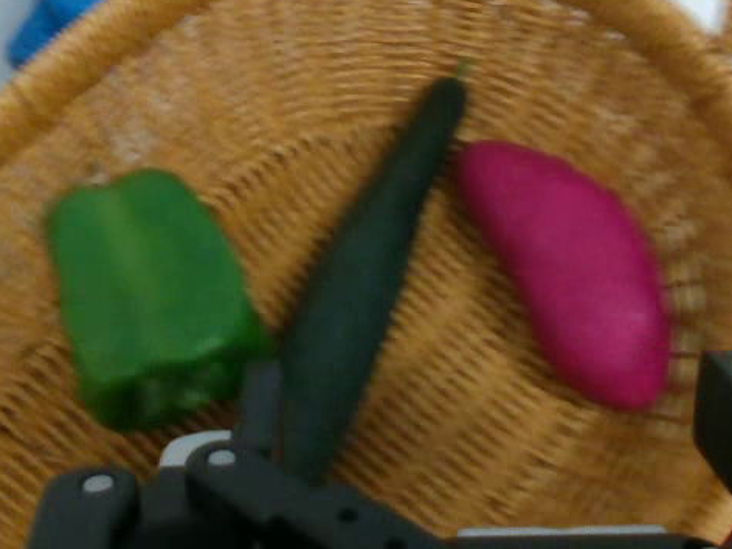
Input: From the viewpoint of this shot, is the cucumber located at (357,292) under 20 centimeters away? (yes/no)
Output: no
Input: distance camera the purple sweet potato located at (566,269)
Output: The camera is 30.5 centimeters from the purple sweet potato located at (566,269).
Input: From where this photo was taken, how far away is the point at (300,13)?
Output: It's about 35.7 centimeters away.
Input: What's the camera's distance to the green pepper located at (146,292)?
Output: About 28.7 centimeters.
Input: How far does the point at (318,174) lie from the point of view of this shot?
Output: 37.3 centimeters from the camera.
Input: Determine the distance from the cucumber located at (357,292) to the green pepper located at (146,292).
Output: approx 7.0 centimeters
Input: Between the purple sweet potato located at (566,269) and the point at (168,352), what's the distance?
Output: I get 12.9 centimeters.
